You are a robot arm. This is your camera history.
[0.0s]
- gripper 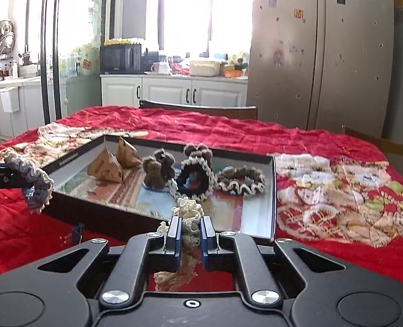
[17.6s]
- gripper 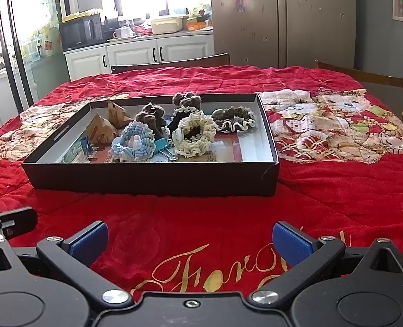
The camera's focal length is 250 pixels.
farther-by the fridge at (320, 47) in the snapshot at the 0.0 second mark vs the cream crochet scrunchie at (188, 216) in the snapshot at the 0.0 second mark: 1.123 metres
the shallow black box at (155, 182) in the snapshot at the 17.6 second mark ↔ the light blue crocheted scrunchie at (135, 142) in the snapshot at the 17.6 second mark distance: 0.101 metres
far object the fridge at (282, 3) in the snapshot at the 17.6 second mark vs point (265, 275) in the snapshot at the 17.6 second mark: the fridge at (282, 3) in the snapshot at the 17.6 second mark
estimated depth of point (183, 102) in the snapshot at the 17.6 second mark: 0.383 metres
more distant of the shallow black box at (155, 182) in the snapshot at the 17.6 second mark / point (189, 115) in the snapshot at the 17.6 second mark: point (189, 115) in the snapshot at the 17.6 second mark
